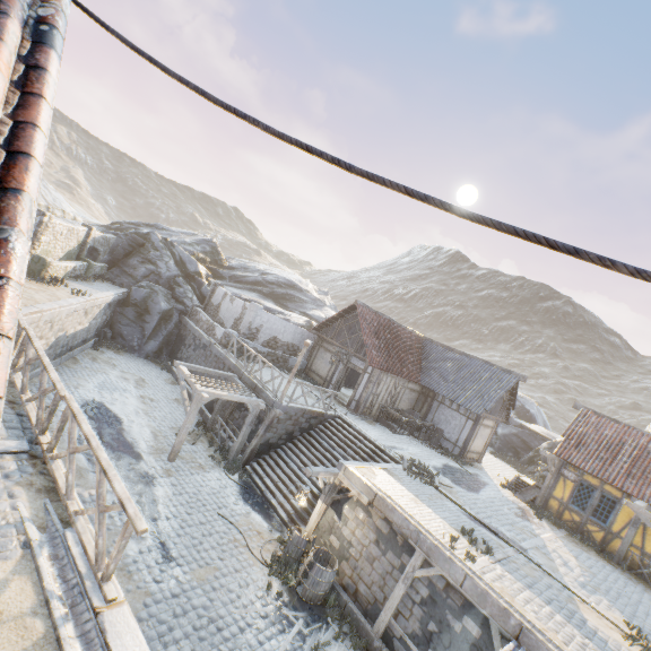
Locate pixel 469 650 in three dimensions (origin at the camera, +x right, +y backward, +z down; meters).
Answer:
(3.44, -8.64, 7.75)

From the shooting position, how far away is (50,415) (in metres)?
6.77

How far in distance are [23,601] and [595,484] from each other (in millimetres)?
20976

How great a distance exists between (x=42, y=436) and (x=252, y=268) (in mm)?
34633

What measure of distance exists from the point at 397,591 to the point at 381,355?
12.5 m

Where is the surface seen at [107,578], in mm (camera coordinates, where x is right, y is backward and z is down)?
(-2761, -4642, 3208)

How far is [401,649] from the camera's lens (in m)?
9.46

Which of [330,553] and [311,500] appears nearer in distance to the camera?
[330,553]

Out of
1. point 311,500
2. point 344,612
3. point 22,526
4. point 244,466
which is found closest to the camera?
point 22,526

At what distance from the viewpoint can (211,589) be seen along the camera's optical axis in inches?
374

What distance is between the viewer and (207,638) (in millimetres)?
8243

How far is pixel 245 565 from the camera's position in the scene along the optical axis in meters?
10.8

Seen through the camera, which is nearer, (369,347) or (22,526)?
(22,526)

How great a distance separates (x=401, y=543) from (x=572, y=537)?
11.1 meters

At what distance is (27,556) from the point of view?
15.5 ft

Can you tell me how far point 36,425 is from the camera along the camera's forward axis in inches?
272

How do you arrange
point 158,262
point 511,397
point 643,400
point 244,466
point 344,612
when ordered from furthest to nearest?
1. point 643,400
2. point 158,262
3. point 511,397
4. point 244,466
5. point 344,612

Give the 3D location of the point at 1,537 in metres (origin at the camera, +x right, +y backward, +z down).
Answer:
(-4.27, -4.83, 2.79)

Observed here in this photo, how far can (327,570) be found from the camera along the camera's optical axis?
10428mm

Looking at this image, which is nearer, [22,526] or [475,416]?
[22,526]

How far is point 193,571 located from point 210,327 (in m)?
15.7

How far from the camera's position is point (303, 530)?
483 inches

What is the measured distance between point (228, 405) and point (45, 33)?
1787cm
